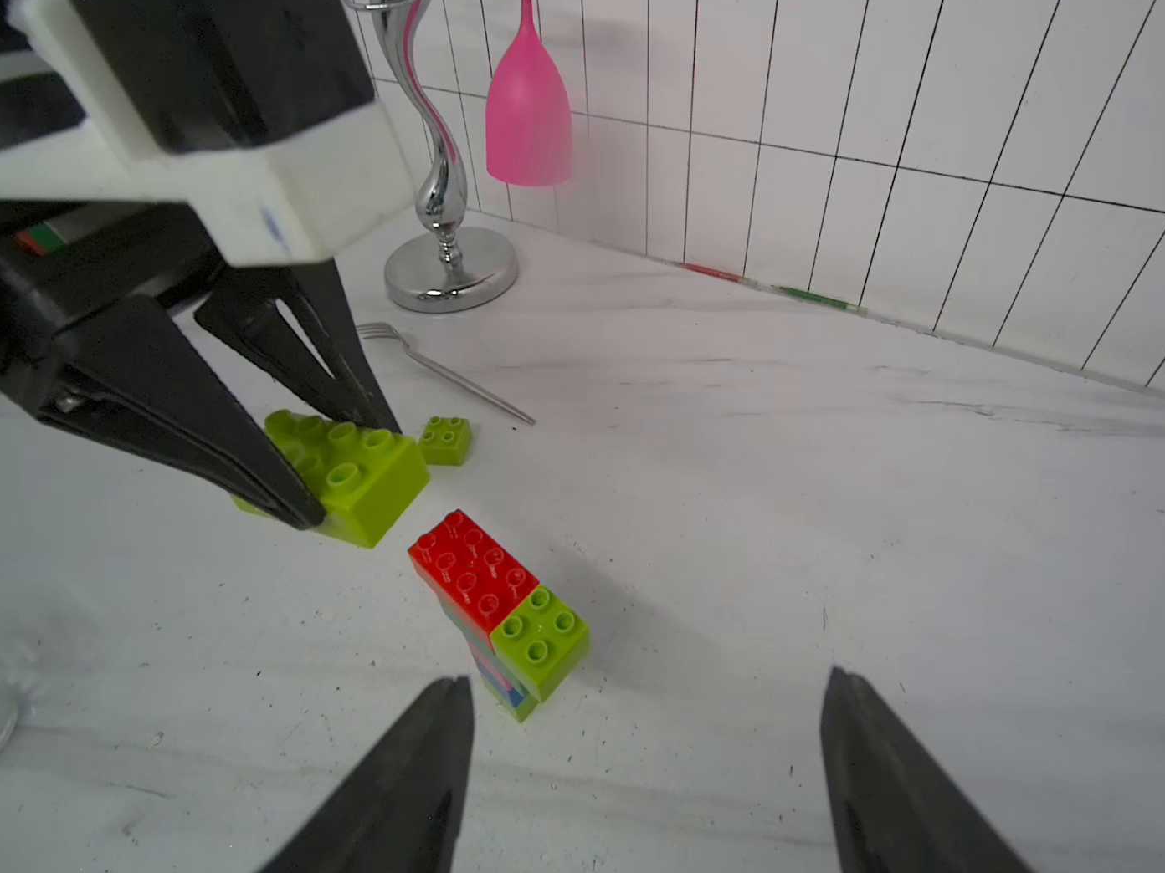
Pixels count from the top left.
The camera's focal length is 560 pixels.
The vertical direction in the picture that takes the square lime-green brick seen at <541, 638> to the lime brick seen at <446, 436> is up.
toward the lime brick seen at <446, 436>, the camera-relative depth direction for the square lime-green brick seen at <541, 638>: farther
